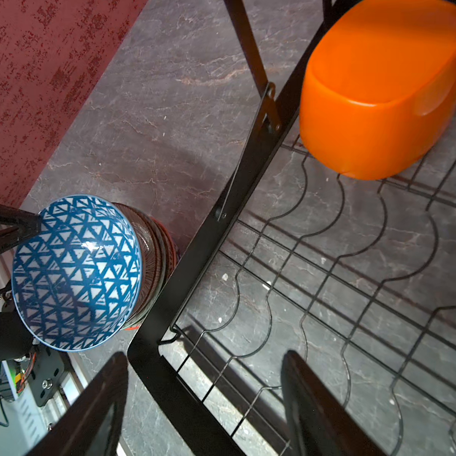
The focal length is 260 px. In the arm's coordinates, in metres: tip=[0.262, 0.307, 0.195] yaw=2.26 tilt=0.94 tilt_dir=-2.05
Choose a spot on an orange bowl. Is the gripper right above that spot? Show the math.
Orange bowl: pixel (380, 90)
Going straight down, the gripper lands at: (290, 347)
Error right in the image ≈ 0.093 m
Error up in the image ≈ 0.151 m
Image right, in the arm's axes = (cos(yaw), sin(yaw)) = (cos(2.26), sin(2.26)) = (-0.636, 0.772)
Image up, in the arm's axes = (-sin(yaw), cos(yaw)) = (-0.772, -0.636)
Move = error right × image right + error up × image up = 0.093 × (-0.636, 0.772) + 0.151 × (-0.772, -0.636) = (-0.176, -0.024) m
Goal = tip + move = (0.262, 0.307) + (-0.176, -0.024) = (0.086, 0.283) m
Distance to move = √((-0.176)² + (-0.024)²) = 0.178 m
Lined up (within 0.02 m)? 0.178 ≥ 0.02, so no
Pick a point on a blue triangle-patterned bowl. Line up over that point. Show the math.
Blue triangle-patterned bowl: pixel (76, 272)
Going straight down, the gripper lands at: (290, 347)
Error right in the image ≈ -0.172 m
Error up in the image ≈ 0.060 m
Image right, in the arm's axes = (cos(yaw), sin(yaw)) = (cos(2.26), sin(2.26)) = (-0.636, 0.772)
Image up, in the arm's axes = (-sin(yaw), cos(yaw)) = (-0.772, -0.636)
Move = error right × image right + error up × image up = -0.172 × (-0.636, 0.772) + 0.060 × (-0.772, -0.636) = (0.063, -0.171) m
Goal = tip + move = (0.262, 0.307) + (0.063, -0.171) = (0.325, 0.136) m
Distance to move = √(0.063² + (-0.171)²) = 0.182 m
Lined up already (within 0.02 m)? 0.182 ≥ 0.02, so no
